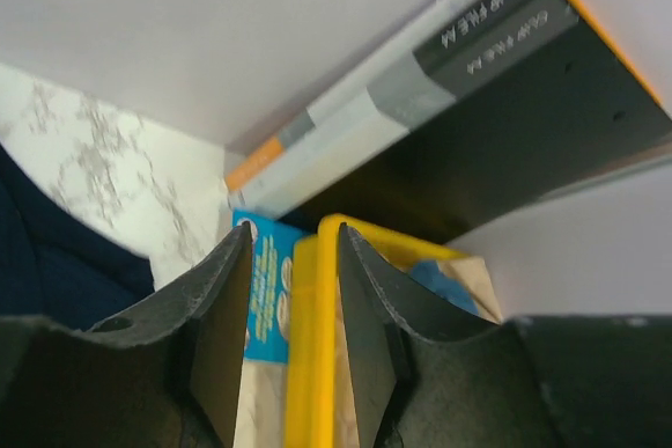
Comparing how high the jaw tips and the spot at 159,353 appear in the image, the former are higher.
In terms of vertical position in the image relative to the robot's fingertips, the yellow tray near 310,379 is further down.
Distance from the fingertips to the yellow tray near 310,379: 10.0 inches.
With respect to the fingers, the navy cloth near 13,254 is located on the left.
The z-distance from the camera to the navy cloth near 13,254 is 11.7 inches.
